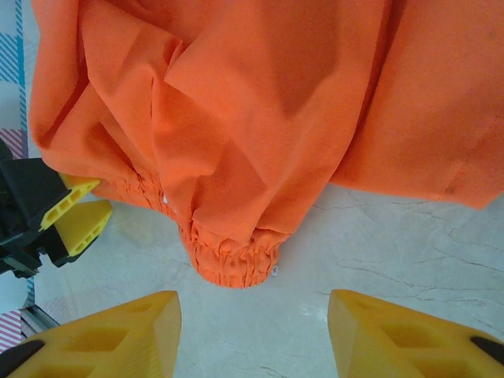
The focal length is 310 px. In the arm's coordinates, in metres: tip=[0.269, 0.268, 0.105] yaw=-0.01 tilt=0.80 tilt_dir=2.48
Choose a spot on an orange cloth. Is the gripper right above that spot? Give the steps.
Orange cloth: at (226, 108)
Spot straight below the gripper: (363, 254)
Offset right in the image ≈ -0.041 m
Offset up in the image ≈ 0.073 m
Image right, in the arm's axes = (cos(yaw), sin(yaw)) = (cos(-0.01), sin(-0.01)) = (1.000, -0.010)
Image up, in the arm's axes = (-sin(yaw), cos(yaw)) = (0.010, 1.000)
Move = offset right × image right + offset up × image up = -0.041 × (1.000, -0.010) + 0.073 × (0.010, 1.000) = (-0.040, 0.073) m
New position = tip + move = (0.269, 0.268) + (-0.040, 0.073) = (0.229, 0.341) m
Distance to move = √((-0.040)² + 0.073²) = 0.083 m
Lined up (within 0.02 m)? 0.083 ≥ 0.02, so no
